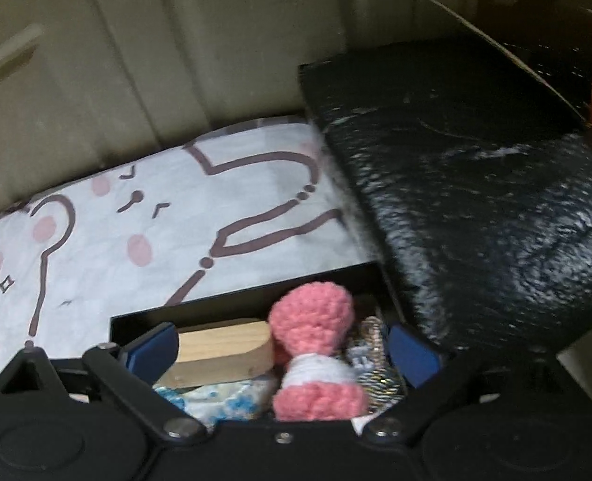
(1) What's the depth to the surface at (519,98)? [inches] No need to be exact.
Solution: 11 inches
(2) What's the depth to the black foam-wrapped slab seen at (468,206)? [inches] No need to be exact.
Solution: 9 inches
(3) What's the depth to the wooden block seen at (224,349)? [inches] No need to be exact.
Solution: 8 inches
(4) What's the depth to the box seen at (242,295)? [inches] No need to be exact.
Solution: 9 inches
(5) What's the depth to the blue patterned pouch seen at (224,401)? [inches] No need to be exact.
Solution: 8 inches
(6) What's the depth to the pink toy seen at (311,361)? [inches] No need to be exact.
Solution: 8 inches
